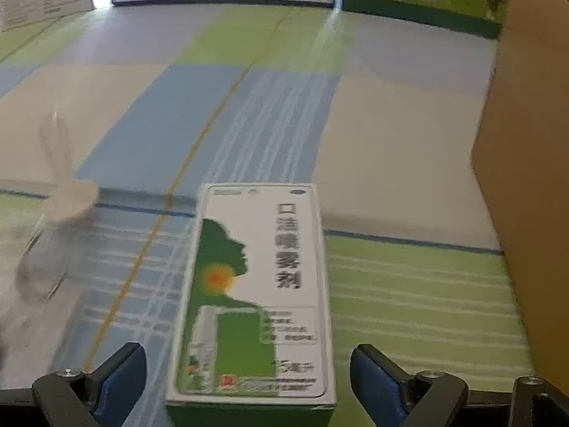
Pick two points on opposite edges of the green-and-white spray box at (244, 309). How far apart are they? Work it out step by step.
Real size ≈ 4.8 cm
Endpoints: (179, 309), (328, 311)
Apparent size = √((328 - 179)² + (311 - 309)²) = 149 px
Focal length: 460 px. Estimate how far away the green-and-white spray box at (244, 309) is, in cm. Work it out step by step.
Depth = focal length · real size / apparent size = 460 · 4.8 / 149 = 14.8 cm
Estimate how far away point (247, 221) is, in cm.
17.0
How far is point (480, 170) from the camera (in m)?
0.241
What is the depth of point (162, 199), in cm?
25.0
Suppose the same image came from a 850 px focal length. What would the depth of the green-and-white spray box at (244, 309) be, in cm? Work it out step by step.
Depth = focal length · real size / apparent size = 850 · 4.8 / 149 = 27.4 cm
